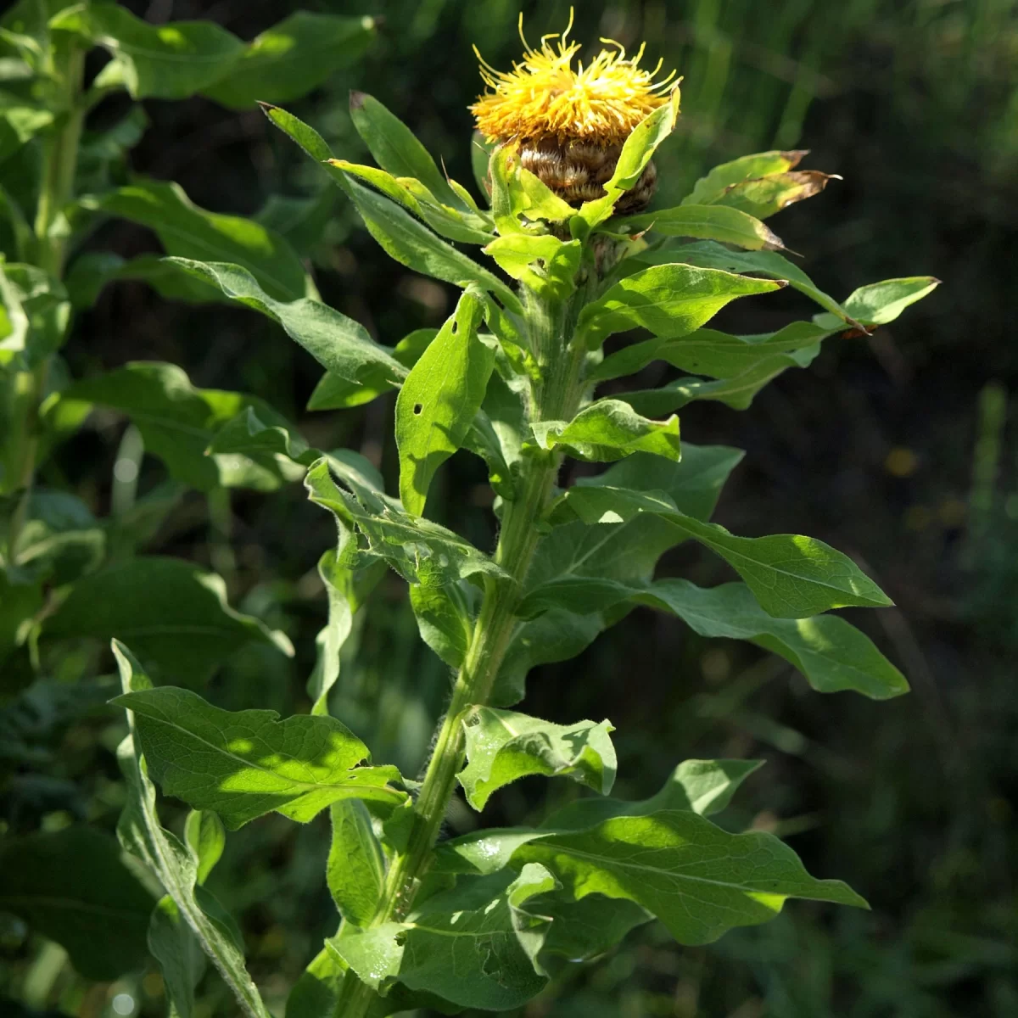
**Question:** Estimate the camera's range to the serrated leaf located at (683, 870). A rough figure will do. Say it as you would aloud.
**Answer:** Fifty-three centimetres.

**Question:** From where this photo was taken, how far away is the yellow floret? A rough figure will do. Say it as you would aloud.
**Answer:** Fifty-three centimetres.

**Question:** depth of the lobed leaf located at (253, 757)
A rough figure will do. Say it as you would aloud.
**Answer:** Fifty-two centimetres.

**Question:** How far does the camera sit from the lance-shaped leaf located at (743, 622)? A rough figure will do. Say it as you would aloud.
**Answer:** Fifty-seven centimetres.

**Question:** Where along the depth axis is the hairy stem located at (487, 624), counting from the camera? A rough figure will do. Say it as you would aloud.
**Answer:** Fifty-five centimetres.

